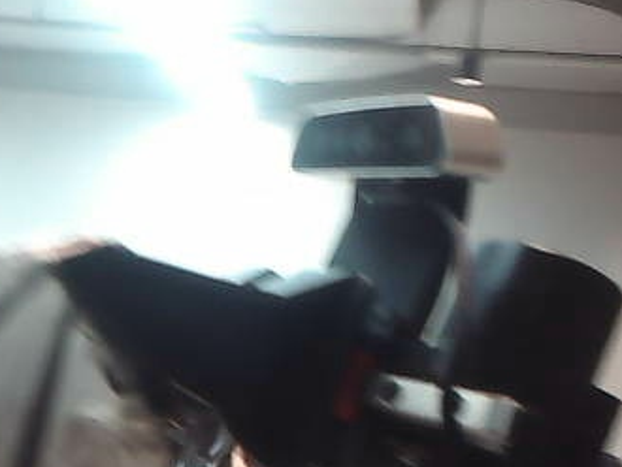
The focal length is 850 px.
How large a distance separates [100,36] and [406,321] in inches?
202.99

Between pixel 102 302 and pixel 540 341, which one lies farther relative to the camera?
pixel 540 341

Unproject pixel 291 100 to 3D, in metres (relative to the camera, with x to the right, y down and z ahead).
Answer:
(-0.121, -0.804, 5.199)

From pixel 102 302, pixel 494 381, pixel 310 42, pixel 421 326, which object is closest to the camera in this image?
pixel 102 302

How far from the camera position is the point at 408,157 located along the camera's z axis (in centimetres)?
27.5

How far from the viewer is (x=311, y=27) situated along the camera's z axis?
182.09 inches

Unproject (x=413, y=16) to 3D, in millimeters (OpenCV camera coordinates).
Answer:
(506, -1085, 4364)

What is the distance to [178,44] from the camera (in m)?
4.972

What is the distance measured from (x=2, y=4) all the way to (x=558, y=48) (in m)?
3.148

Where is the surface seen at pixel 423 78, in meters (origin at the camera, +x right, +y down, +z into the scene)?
(0.665, -0.930, 5.233)

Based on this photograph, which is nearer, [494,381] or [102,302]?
[102,302]

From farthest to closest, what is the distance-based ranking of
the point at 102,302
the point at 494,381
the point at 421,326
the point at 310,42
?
1. the point at 310,42
2. the point at 494,381
3. the point at 421,326
4. the point at 102,302

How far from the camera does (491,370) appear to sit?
316 mm

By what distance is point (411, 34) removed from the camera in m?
4.643

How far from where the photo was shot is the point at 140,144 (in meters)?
5.245

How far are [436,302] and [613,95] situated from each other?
217.43 inches

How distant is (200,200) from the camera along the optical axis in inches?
200.31

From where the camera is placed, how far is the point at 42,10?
4883mm

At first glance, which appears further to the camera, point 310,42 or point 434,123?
point 310,42

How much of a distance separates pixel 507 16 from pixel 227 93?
1.706m

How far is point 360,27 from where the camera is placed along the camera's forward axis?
4567 millimetres

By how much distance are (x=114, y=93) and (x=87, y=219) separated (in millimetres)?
842

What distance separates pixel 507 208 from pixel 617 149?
72.0cm
